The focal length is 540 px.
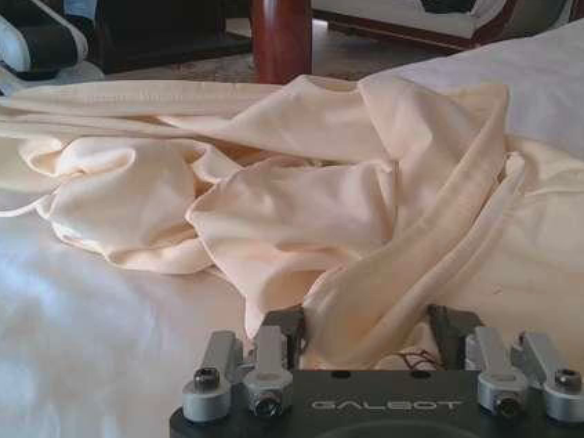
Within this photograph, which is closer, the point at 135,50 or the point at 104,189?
the point at 104,189

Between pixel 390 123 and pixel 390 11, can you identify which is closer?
pixel 390 123

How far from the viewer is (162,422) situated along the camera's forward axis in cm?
24.5

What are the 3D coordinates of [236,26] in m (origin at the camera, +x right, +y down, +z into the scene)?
(-0.470, -1.653, 4.641)

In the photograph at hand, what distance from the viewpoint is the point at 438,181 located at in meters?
0.288

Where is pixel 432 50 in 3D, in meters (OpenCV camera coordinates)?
(1.005, -1.206, 3.744)

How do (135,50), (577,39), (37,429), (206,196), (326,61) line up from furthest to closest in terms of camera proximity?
(326,61)
(135,50)
(577,39)
(206,196)
(37,429)

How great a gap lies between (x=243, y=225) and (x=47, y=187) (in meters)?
0.155

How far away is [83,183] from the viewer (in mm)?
313

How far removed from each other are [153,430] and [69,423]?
0.037m

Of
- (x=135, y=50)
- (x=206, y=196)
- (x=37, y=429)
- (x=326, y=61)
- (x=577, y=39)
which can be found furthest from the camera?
(x=326, y=61)

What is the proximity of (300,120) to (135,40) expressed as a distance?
10.312ft

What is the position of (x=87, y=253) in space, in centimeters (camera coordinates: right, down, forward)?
(-12.6, 2.1, 35.0)

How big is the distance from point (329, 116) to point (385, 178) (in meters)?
0.063

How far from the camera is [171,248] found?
0.321m

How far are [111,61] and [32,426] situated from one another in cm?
302.0

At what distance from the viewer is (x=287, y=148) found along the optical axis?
1.073 ft

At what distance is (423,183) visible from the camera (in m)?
0.288

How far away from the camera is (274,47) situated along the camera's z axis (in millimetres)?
844

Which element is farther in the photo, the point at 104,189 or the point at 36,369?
the point at 104,189

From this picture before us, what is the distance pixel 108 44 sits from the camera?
117.22 inches

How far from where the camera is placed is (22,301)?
1.027 ft

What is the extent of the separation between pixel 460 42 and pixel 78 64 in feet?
6.762
